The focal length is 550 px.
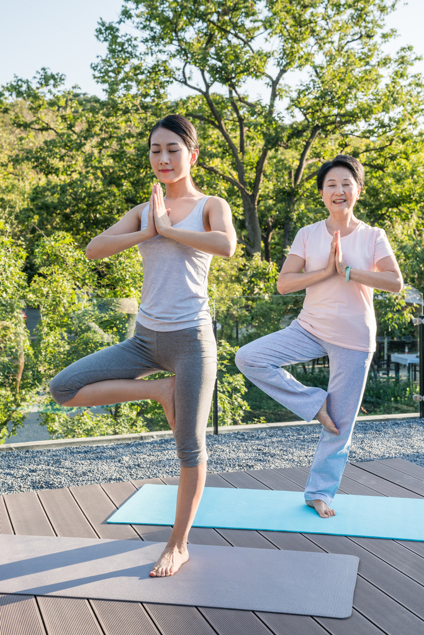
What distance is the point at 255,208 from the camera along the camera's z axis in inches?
556

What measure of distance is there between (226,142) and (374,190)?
416cm

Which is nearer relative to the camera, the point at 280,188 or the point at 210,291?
the point at 210,291

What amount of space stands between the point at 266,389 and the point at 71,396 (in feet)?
3.05

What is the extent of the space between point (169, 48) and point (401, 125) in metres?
5.35

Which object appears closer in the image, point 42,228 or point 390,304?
point 390,304

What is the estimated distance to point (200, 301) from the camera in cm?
198

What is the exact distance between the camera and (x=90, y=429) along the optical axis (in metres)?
4.14

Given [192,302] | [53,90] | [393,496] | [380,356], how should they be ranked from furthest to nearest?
[53,90] > [380,356] > [393,496] > [192,302]

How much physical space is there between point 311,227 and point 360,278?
1.24 ft

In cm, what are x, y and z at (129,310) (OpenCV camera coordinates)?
(-62, -5, 415)

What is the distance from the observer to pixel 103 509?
2.61 m

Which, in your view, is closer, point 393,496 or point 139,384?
point 139,384

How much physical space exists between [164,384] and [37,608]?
31.7 inches

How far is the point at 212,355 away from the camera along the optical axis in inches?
79.0

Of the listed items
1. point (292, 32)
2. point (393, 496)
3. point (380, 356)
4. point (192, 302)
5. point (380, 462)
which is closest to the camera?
point (192, 302)

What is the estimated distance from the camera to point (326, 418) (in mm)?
2436

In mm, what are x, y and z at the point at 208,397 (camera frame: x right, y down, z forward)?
(-11, 288, 1992)

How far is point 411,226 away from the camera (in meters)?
9.38

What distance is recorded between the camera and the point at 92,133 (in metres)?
13.2

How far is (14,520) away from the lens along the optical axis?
246 centimetres

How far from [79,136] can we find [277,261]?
6.06 metres

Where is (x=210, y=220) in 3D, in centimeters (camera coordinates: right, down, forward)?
(0, -34, 196)
